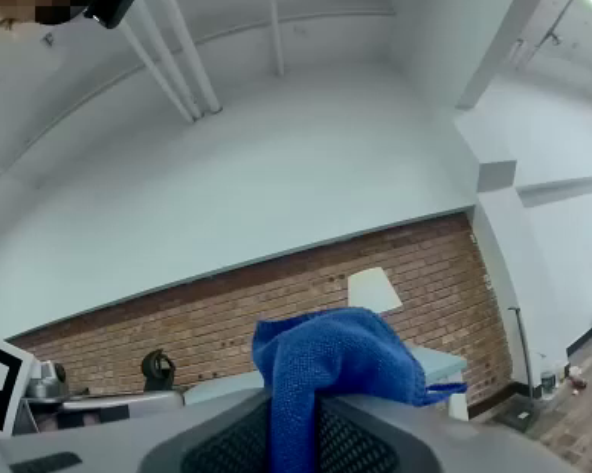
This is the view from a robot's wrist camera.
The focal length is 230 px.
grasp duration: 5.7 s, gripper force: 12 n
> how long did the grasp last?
5.7 s
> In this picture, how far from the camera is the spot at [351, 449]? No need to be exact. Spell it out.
Six centimetres
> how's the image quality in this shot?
it's a bit soft and grainy, with strong wide-angle distortion bending the room.
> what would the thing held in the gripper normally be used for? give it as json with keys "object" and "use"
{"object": "cloth", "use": "wiping or drying surfaces"}
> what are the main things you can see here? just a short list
blue cloth, gripper, white lampshade, brick wall, pale table, ceiling pipes
